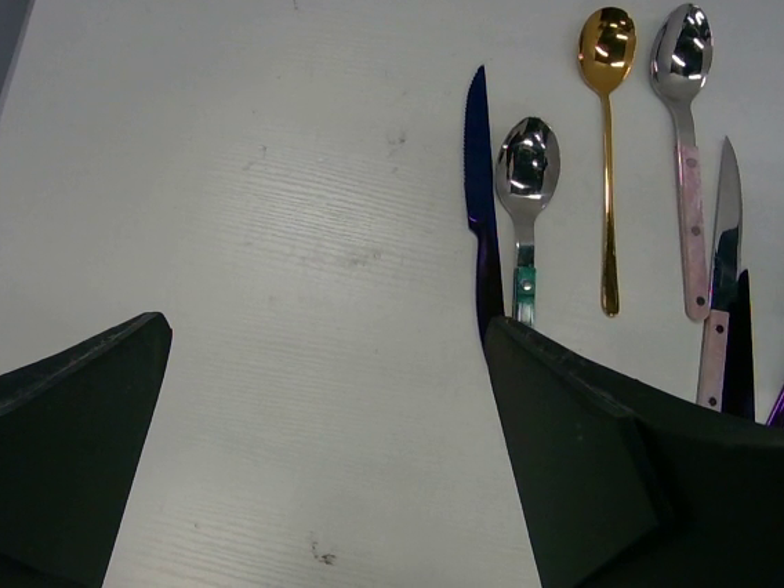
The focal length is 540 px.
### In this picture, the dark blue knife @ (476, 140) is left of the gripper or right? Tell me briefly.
Right!

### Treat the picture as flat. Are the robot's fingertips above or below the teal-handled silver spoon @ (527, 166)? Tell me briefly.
The robot's fingertips appear below the teal-handled silver spoon @ (527, 166) in the picture.

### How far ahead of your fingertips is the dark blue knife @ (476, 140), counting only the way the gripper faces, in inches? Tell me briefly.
Close to 8.5 in.

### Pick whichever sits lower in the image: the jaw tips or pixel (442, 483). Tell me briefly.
In the image, pixel (442, 483) appears lower than the jaw tips.

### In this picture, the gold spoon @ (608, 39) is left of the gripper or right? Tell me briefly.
right

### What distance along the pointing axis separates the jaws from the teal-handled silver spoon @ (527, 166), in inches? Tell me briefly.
7.2 in.

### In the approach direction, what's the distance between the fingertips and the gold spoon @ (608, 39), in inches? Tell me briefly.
Around 10.3 in forward.

